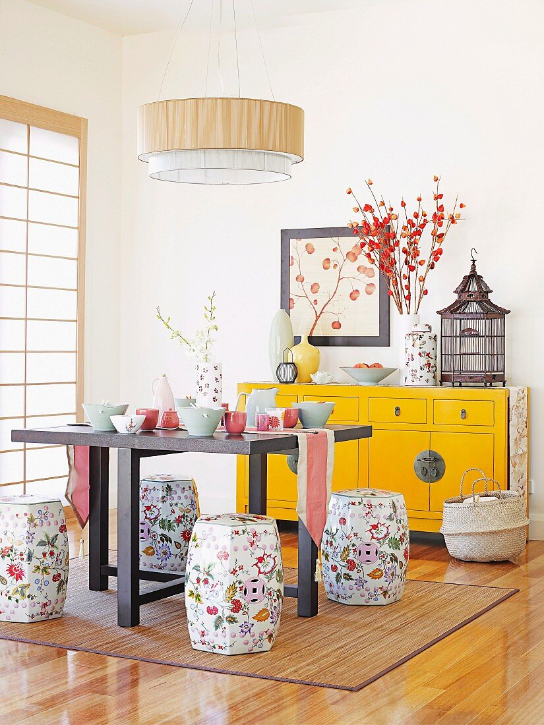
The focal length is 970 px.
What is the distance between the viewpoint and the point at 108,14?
240 inches

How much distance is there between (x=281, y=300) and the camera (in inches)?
238

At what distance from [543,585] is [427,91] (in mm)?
2926

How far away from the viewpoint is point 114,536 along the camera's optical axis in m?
5.51

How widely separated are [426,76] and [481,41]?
1.18ft

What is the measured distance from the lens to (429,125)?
5.66 meters

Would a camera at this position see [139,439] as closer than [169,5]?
Yes

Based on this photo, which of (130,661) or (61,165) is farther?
(61,165)

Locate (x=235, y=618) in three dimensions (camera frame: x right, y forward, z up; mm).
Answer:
(-119, 3178, -841)

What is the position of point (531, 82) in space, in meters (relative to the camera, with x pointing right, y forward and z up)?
(1.44, 5.38, 1.55)

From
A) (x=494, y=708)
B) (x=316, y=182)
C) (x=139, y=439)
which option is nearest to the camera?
(x=494, y=708)

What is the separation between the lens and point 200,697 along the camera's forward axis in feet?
9.24

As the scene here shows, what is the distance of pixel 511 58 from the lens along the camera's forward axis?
17.8 ft

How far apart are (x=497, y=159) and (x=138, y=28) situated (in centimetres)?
257

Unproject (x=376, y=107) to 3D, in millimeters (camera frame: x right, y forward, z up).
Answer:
(625, 5809, 1528)

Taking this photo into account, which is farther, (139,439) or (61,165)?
(61,165)

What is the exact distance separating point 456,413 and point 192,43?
3.07 m

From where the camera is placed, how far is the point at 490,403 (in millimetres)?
5035

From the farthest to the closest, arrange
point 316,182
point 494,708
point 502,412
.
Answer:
point 316,182
point 502,412
point 494,708

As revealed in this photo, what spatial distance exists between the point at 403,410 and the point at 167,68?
2.89 meters

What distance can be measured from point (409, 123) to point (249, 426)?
8.64 feet

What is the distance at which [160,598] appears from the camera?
3.79 m

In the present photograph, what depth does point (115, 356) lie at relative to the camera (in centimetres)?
656
